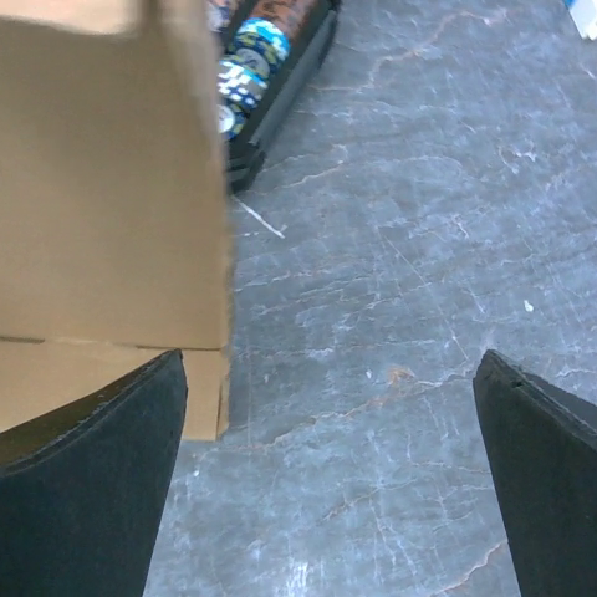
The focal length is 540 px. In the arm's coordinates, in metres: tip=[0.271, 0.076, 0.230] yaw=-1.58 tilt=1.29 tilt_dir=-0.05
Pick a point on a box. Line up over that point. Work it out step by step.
Box: pixel (21, 239)
Spot straight below the gripper: (284, 457)
Gap right in the picture ≈ -0.122 m
Gap up in the picture ≈ 0.068 m
Picture right, in the arm's axes = (cos(yaw), sin(yaw)) = (cos(-1.58), sin(-1.58)) = (-0.009, -1.000)
Picture up, in the arm's axes = (-sin(yaw), cos(yaw)) = (1.000, -0.009)
Move = gap right · picture right + gap up · picture up = -0.122 · (-0.009, -1.000) + 0.068 · (1.000, -0.009) = (0.069, 0.121) m
Target = tip + move = (0.271, 0.076) + (0.069, 0.121) = (0.340, 0.197) m
Distance to move = √(0.069² + 0.121²) = 0.139 m
Already lined up (within 0.02 m)? 0.139 ≥ 0.02, so no
